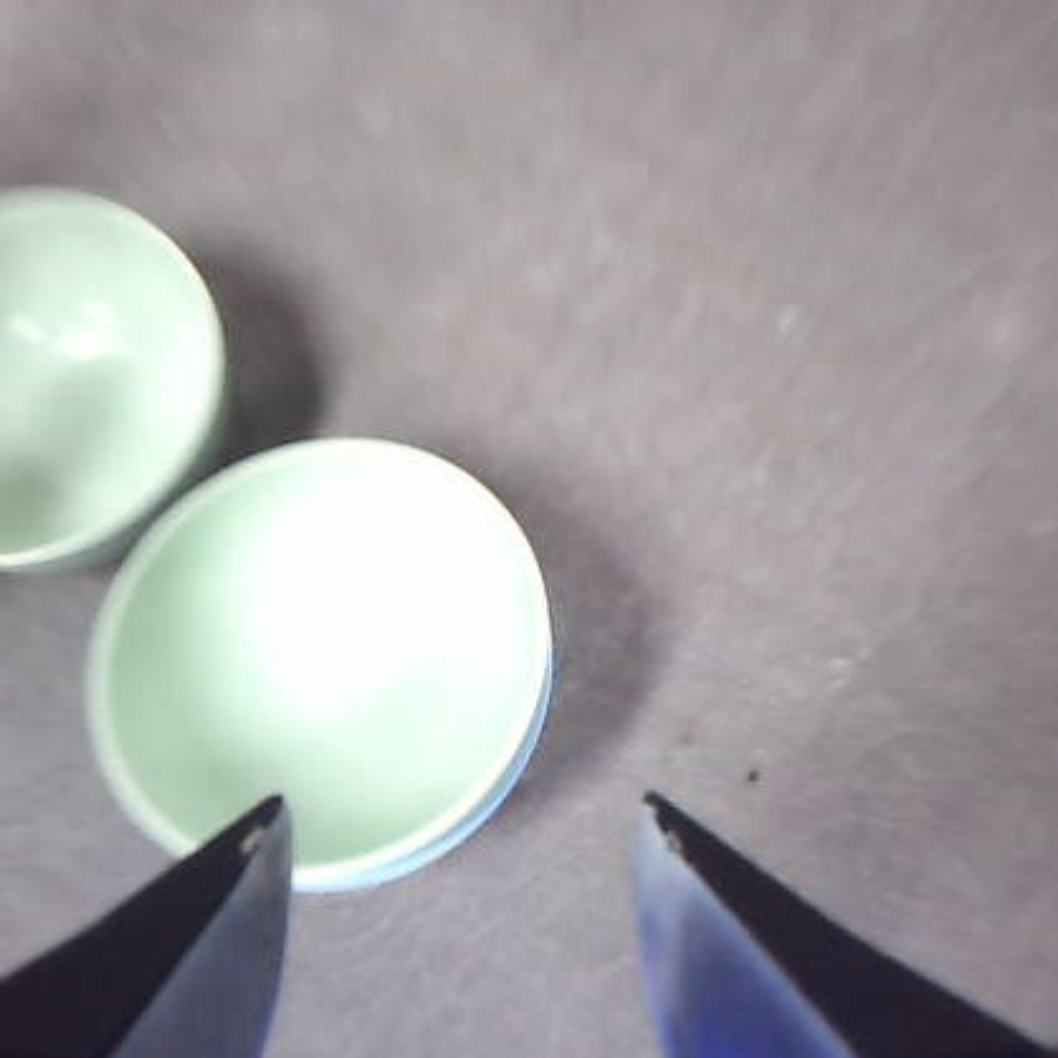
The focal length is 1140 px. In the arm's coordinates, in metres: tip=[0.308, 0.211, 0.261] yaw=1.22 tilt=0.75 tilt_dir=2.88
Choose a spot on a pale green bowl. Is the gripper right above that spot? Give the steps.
Pale green bowl: at (21, 378)
Going straight down, the gripper lands at: (522, 973)
Offset right in the image ≈ -0.189 m
Offset up in the image ≈ 0.215 m
Image right, in the arm's axes = (cos(yaw), sin(yaw)) = (cos(1.22), sin(1.22)) = (0.344, 0.939)
Image up, in the arm's axes = (-sin(yaw), cos(yaw)) = (-0.939, 0.344)
Move = offset right × image right + offset up × image up = -0.189 × (0.344, 0.939) + 0.215 × (-0.939, 0.344) = (-0.267, -0.104) m
Target = tip + move = (0.308, 0.211) + (-0.267, -0.104) = (0.041, 0.107) m
Distance to move = √((-0.267)² + (-0.104)²) = 0.287 m
Lined up (within 0.02 m)? 0.287 ≥ 0.02, so no
